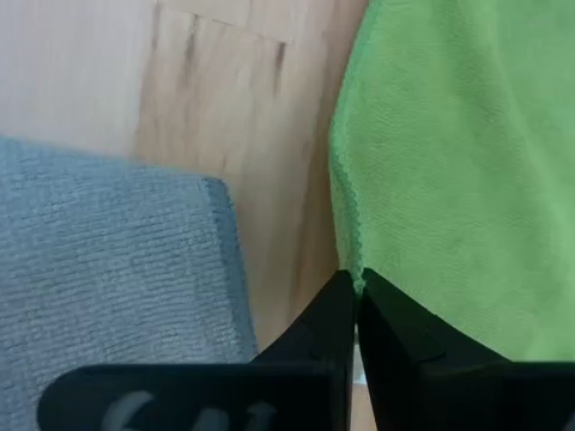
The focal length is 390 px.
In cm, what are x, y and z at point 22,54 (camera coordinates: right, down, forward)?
(-6.7, -4.1, 10.3)

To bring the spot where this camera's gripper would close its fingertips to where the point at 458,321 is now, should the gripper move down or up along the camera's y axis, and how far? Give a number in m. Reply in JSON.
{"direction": "down", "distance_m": 0.021}

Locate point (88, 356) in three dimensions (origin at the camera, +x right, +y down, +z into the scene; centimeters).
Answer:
(-4.8, 3.4, 9.7)

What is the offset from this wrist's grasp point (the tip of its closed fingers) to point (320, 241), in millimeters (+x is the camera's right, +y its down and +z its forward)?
(-7, -12, 22)

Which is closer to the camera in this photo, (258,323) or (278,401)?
(278,401)

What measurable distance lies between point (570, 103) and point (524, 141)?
0.034 meters

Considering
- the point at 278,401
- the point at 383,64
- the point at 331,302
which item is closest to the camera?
the point at 278,401

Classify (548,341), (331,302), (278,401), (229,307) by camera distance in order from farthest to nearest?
(548,341), (229,307), (331,302), (278,401)

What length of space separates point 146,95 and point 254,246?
5.4cm

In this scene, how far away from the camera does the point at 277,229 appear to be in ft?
0.412

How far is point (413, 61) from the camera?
0.136 metres

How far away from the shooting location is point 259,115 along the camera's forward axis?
0.122 meters

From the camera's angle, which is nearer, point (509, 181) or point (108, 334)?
point (108, 334)

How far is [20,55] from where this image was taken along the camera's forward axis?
0.103m

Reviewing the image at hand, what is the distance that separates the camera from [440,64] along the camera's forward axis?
0.138 m

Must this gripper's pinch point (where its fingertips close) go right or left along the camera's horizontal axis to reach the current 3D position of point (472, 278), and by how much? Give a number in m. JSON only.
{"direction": "right", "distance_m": 0.054}

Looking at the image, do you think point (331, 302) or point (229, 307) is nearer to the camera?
point (331, 302)

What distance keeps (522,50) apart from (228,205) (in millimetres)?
134

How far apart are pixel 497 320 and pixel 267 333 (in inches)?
3.74

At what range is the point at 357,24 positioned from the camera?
0.426ft

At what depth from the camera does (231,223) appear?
109mm

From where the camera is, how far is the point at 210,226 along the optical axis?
10.4 centimetres

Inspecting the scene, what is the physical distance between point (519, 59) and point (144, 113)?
0.466ft

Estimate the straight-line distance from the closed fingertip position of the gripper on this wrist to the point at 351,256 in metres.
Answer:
0.024

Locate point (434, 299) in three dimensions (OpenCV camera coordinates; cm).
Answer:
(5.6, 3.2, 14.2)

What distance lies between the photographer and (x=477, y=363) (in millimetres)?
55
